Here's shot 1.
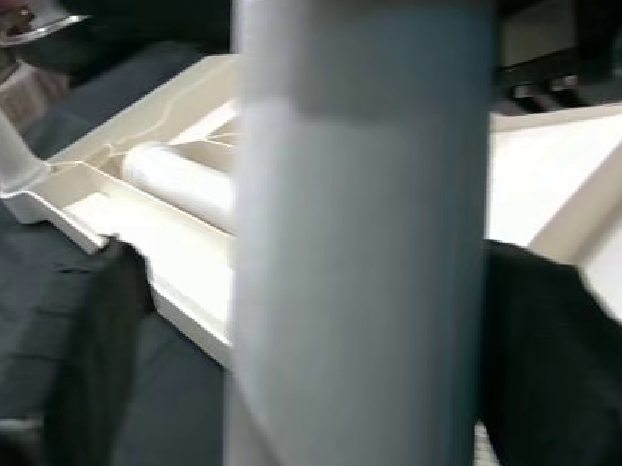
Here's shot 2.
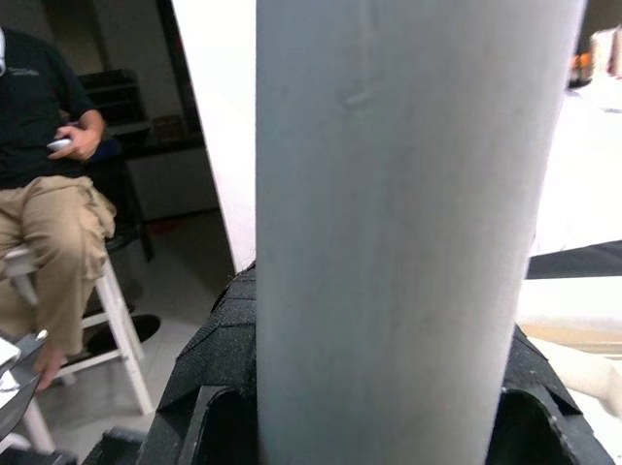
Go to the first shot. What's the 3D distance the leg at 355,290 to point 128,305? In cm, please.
4.0 centimeters
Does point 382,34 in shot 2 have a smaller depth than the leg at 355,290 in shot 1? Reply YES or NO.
YES
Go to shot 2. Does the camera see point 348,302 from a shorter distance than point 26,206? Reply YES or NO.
YES
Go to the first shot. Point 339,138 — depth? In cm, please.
7.5 centimeters
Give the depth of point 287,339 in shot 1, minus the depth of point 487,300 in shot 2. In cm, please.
2.2 centimeters
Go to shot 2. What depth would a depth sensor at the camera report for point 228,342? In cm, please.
6.8 centimeters
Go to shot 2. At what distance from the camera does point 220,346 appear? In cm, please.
6.8 centimeters
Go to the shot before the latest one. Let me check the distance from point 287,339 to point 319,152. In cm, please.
2.5 centimeters
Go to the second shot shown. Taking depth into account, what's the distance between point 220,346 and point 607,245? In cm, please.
50.8 centimeters
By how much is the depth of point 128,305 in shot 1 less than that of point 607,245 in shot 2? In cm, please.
34.4 centimeters
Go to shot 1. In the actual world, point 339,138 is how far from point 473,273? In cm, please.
2.6 centimeters
